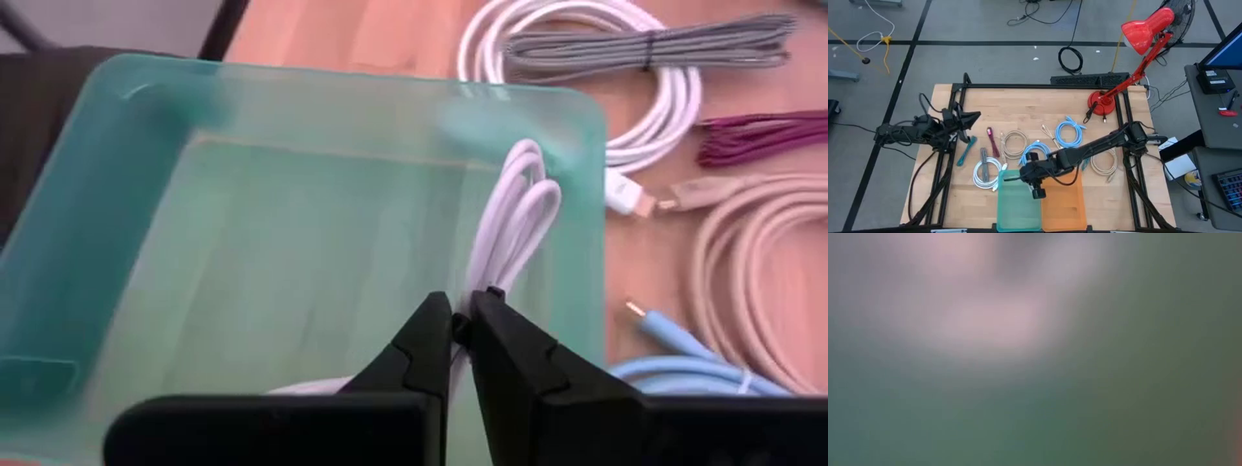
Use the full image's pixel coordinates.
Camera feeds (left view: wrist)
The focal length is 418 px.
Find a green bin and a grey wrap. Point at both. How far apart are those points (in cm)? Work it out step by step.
Green bin: at (194, 259), depth ≈ 24.3 cm
Grey wrap: at (647, 51), depth ≈ 25.0 cm
Difference in the image plane ≈ 29.7 cm
Depth difference = 25.0 - 24.3 = 0.7 cm
Total distance = sqrt(difference in the image plane^2 + depth difference^2) = sqrt(29.7^2 + 0.7^2) = 29.7 cm
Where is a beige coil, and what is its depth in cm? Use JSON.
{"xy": [743, 259], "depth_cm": 21.0}
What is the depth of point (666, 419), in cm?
3.4
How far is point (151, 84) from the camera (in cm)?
23.0
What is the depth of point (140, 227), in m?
0.244
